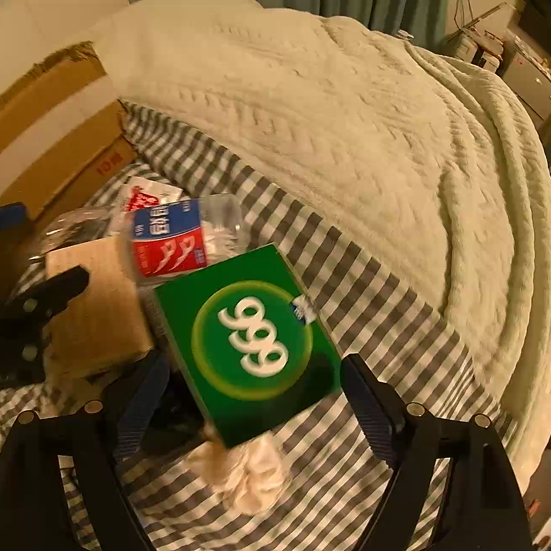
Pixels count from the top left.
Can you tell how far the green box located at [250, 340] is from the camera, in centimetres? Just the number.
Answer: 13.5
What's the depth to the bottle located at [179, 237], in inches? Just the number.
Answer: 7.4
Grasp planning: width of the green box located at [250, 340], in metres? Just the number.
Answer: 0.078
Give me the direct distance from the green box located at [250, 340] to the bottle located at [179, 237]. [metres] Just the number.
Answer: 0.100
